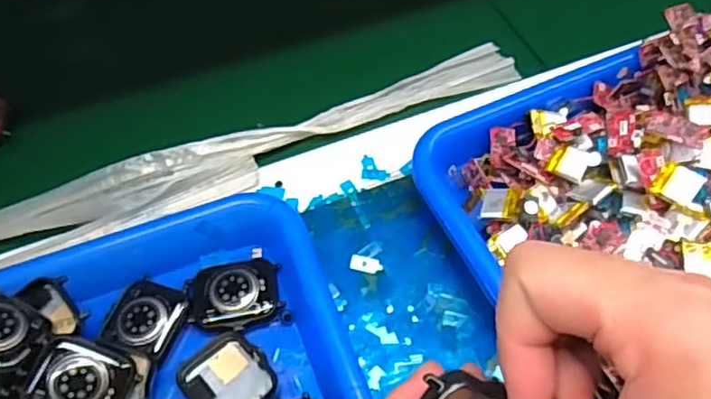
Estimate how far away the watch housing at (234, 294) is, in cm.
32.8
